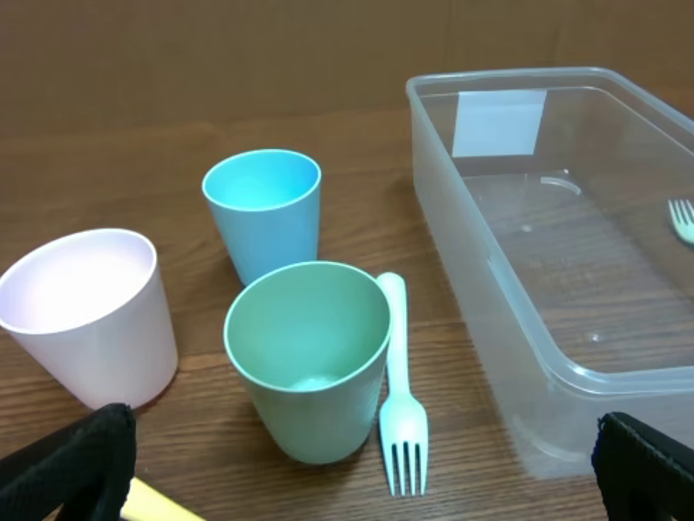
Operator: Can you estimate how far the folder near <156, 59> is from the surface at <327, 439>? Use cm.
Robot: I don't see the folder anywhere in the frame.
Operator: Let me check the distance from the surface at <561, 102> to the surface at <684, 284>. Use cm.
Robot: Just about 18.9cm.
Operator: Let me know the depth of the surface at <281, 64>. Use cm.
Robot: It's 55.7cm away.
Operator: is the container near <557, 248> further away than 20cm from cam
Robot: Yes
